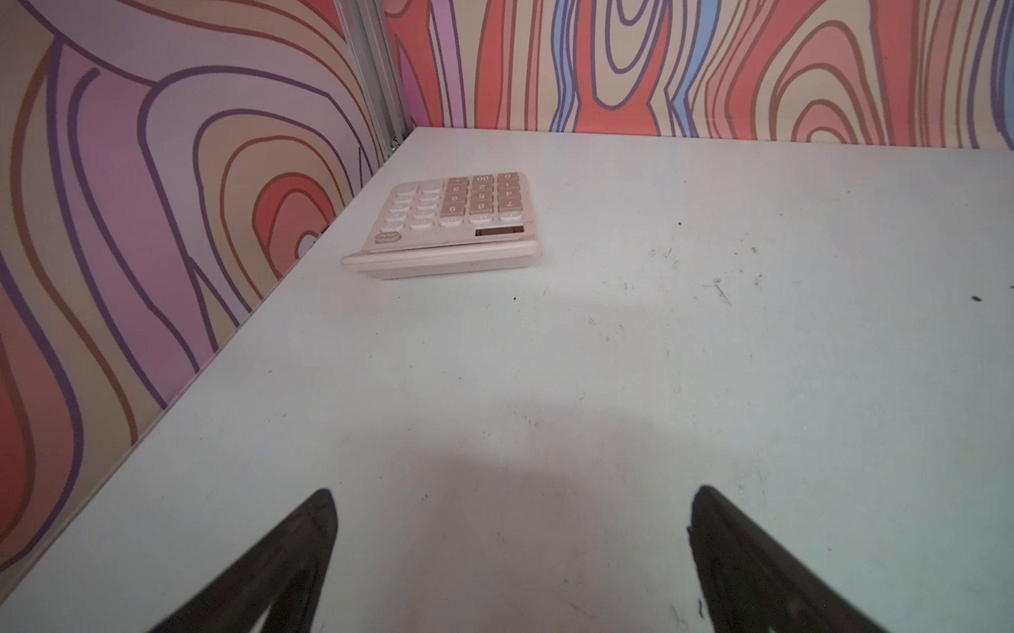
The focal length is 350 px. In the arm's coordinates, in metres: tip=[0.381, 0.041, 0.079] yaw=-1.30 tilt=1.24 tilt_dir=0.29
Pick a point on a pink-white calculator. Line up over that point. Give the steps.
Pink-white calculator: at (452, 225)
Where the gripper would land: (515, 573)
Gap right in the image ≈ -0.042 m
Gap up in the image ≈ 0.190 m
Image right, in the arm's axes = (cos(yaw), sin(yaw)) = (cos(-1.30), sin(-1.30)) = (0.267, -0.964)
Image up, in the arm's axes = (-sin(yaw), cos(yaw)) = (0.964, 0.267)
Move = gap right × image right + gap up × image up = -0.042 × (0.267, -0.964) + 0.190 × (0.964, 0.267) = (0.172, 0.091) m
Goal = tip + move = (0.381, 0.041) + (0.172, 0.091) = (0.553, 0.132) m
Length of the move = √(0.172² + 0.091²) = 0.195 m
Already lined up (within 0.02 m)? 0.195 ≥ 0.02, so no
